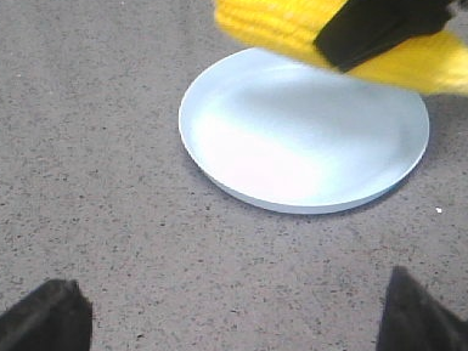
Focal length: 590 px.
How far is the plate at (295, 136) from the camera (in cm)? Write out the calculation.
True span ≈ 17.2 cm
Opposite edges: (180, 105), (410, 170)
Apparent span = √((410 − 180)² + (170 − 105)²) = 239 px
Depth = focal length × true span ÷ apparent span = 590 × 17.2 ÷ 239 = 42.5 cm
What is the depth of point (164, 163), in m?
0.43
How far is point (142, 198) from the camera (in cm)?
40.9
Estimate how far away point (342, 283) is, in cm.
35.6
